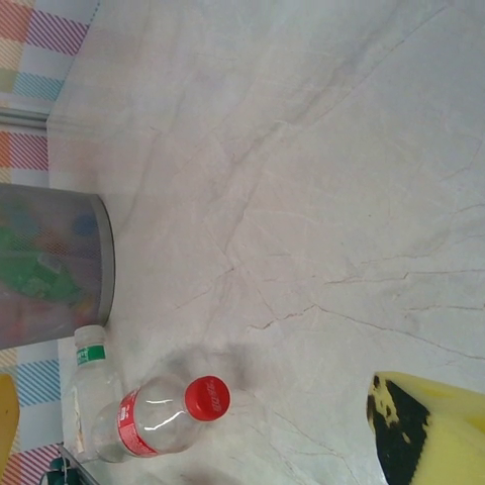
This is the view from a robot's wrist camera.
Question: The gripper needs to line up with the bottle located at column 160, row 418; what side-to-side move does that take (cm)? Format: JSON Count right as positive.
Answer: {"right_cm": -2.2}

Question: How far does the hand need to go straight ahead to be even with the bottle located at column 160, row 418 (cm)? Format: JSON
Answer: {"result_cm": 15.2}

